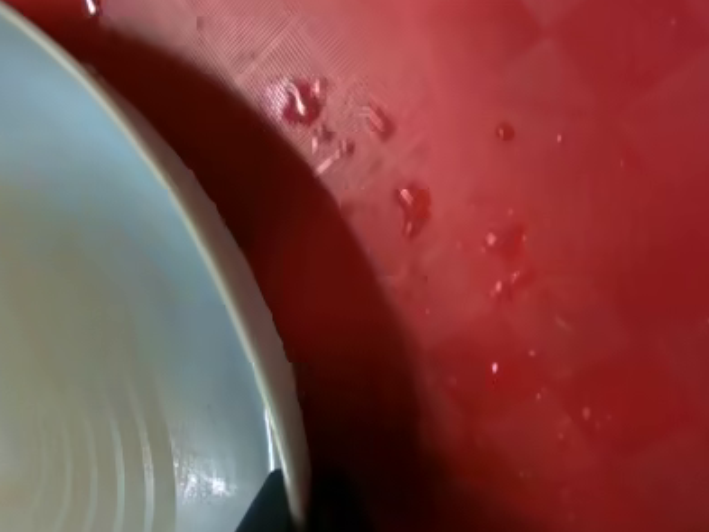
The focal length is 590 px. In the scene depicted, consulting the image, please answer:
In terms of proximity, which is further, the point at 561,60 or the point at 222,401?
the point at 222,401

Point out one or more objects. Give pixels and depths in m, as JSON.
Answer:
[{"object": "plate", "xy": [44, 320], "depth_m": 0.112}, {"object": "tray", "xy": [549, 229], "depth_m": 0.078}]

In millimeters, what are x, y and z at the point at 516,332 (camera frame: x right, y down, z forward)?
(22, 9, 81)

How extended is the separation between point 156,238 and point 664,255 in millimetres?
75

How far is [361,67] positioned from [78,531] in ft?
0.36

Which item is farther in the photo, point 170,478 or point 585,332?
point 170,478

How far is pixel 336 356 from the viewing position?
0.303 ft

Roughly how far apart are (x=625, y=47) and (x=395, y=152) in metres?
0.03

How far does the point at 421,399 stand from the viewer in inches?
3.47

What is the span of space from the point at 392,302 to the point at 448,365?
0.040 feet

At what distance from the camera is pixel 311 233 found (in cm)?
9.1

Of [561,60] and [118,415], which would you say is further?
[118,415]

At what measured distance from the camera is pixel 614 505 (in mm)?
80

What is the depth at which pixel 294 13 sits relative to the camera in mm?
87

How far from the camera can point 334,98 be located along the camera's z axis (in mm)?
86

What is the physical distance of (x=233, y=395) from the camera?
9.7 cm

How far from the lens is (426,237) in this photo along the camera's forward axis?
0.08 metres

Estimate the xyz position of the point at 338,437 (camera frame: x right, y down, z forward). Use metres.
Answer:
(-0.003, 0.028, 0.094)
